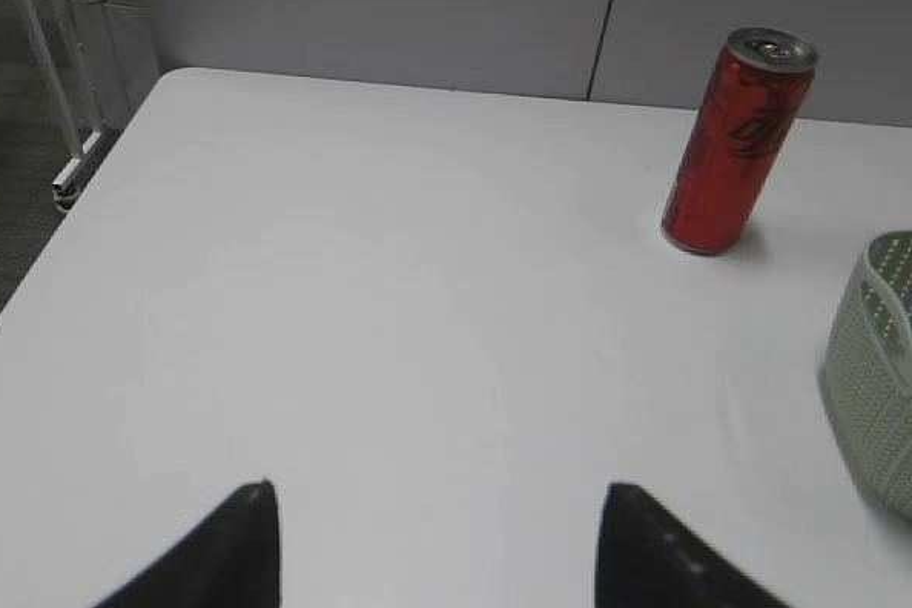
gripper advance to level with the basket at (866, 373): 10.6 inches
required lateral move for the basket: right
